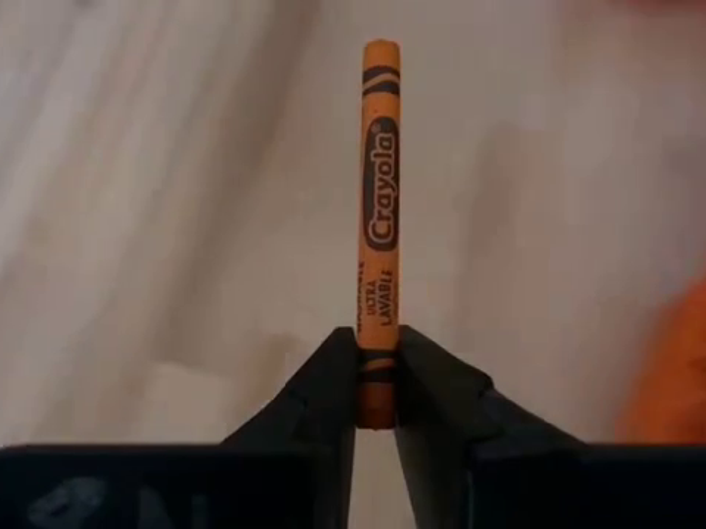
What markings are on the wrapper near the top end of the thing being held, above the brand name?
Black curved bands
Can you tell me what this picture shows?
A dark gripper holds an orange Crayola crayon above a blurry, pale surface, with an out-of-focus orange object at the right edge.
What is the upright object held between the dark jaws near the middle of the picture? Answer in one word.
Crayon
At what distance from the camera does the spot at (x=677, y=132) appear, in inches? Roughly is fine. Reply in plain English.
10 inches, roughly.
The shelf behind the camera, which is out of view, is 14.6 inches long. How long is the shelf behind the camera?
14.6 inches
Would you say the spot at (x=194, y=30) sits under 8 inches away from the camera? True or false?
False.
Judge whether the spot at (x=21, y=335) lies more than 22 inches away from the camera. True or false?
False.
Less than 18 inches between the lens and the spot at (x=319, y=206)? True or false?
True.
